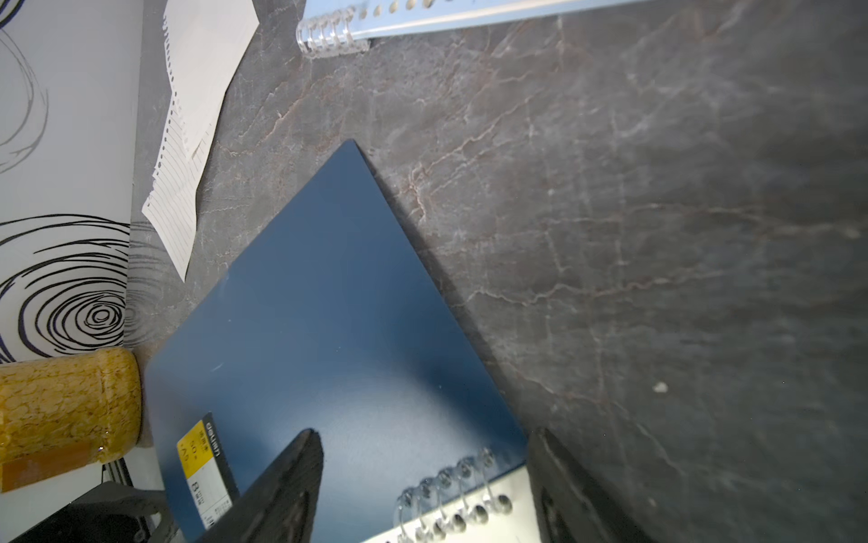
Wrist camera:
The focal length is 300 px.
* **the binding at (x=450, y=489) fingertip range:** 0.027 m
